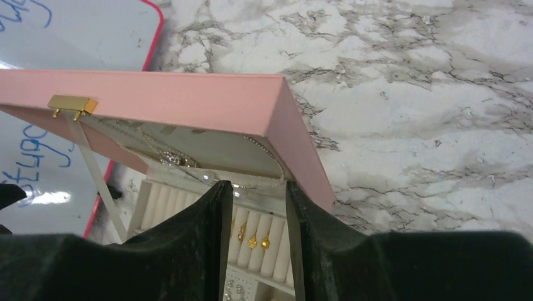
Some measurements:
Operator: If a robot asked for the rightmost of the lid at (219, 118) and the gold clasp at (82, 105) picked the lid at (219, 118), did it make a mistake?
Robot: no
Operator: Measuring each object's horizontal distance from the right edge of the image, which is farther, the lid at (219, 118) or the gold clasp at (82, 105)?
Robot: the gold clasp
